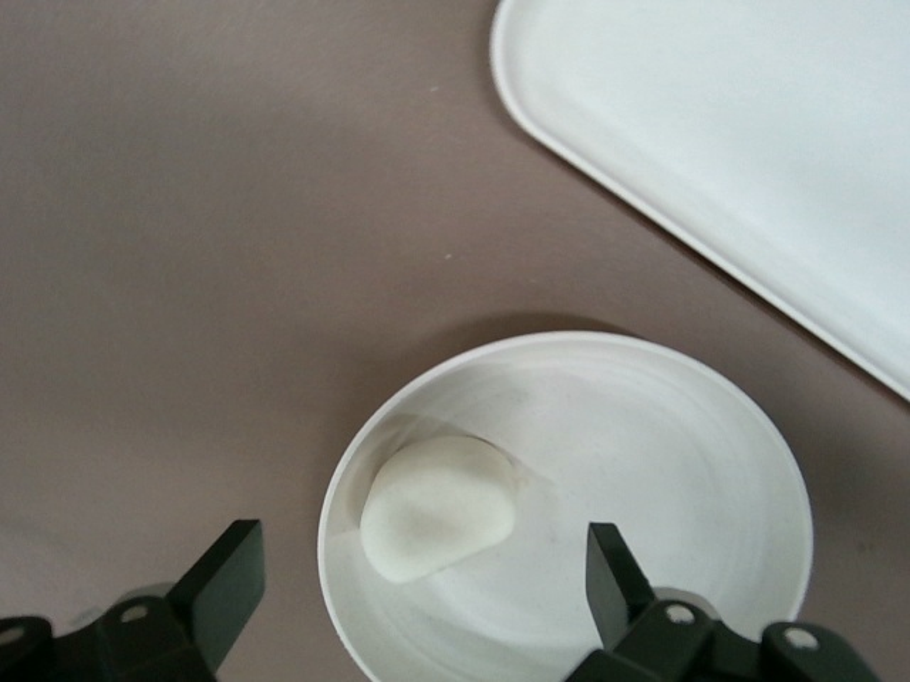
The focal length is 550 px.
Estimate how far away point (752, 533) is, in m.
0.231
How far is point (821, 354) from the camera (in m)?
0.219
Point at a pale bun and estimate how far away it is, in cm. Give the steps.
Pixel: (437, 505)
Endpoints: (359, 540), (512, 466)
Size in the image = sqrt((512 - 359)**2 + (540 - 466)**2) = 170 px
Real size ~ 6.6 cm
Distance from the camera = focal length * real size / size in the image = 550 * 6.6 / 170 = 21.4 cm
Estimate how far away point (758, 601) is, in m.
0.233
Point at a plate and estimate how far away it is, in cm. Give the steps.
Pixel: (683, 485)
Endpoints: (317, 555), (793, 456)
Size in the image = sqrt((793 - 317)**2 + (555 - 456)**2) = 486 px
Real size ~ 19.2 cm
Distance from the camera = focal length * real size / size in the image = 550 * 19.2 / 486 = 21.7 cm
